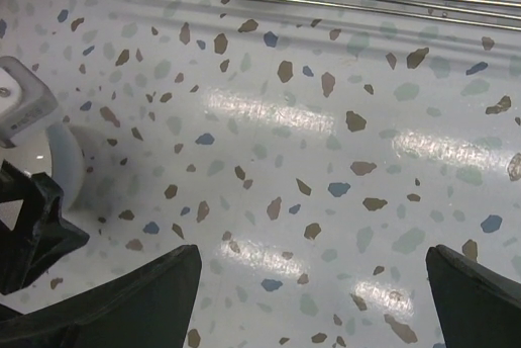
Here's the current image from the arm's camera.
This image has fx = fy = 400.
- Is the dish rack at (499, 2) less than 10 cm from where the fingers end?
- nope
